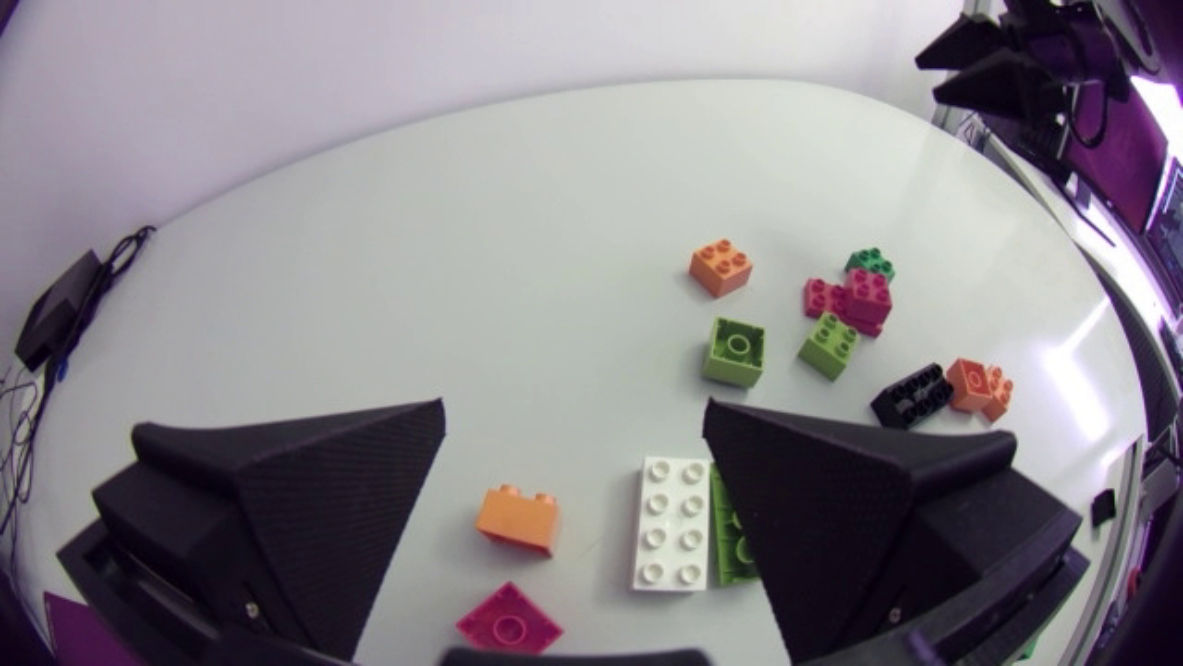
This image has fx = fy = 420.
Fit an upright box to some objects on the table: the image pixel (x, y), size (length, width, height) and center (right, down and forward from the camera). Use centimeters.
- green toy brick: [734, 356]; [3.5, 3.2, 2.3]; [8.2, 1.4, 23.4] cm
- green toy brick: [830, 345]; [3.3, 3.0, 2.3]; [15.2, 1.1, 23.9] cm

